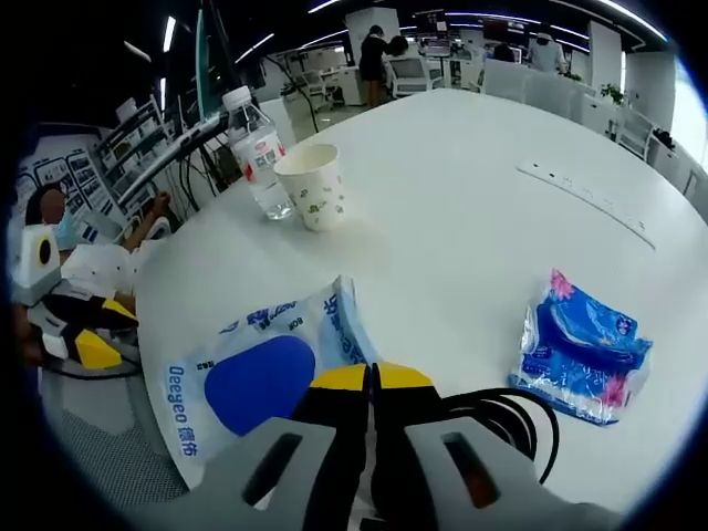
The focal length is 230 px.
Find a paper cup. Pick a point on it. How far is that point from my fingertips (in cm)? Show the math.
Where the fingertips would meet: at (383, 355), depth ≈ 12.8 cm
Paper cup: at (311, 160), depth ≈ 24.0 cm
Ahead = object depth - fingertip depth = 24.0 - 12.8 = 11.2 cm
Right of the fingertips ≈ -7.0 cm
Down from the fingertips ≈ -16.5 cm
Distance = sqrt(ahead^2 + right^2 + down^2) = sqrt(11.2^2 + (-7.0)^2 + (-16.5)^2) = 21.1 cm
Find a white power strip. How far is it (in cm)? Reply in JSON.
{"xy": [532, 168], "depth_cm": 27.8}
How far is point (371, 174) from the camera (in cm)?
32.1
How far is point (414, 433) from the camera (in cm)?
5.2
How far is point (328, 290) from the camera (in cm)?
19.4
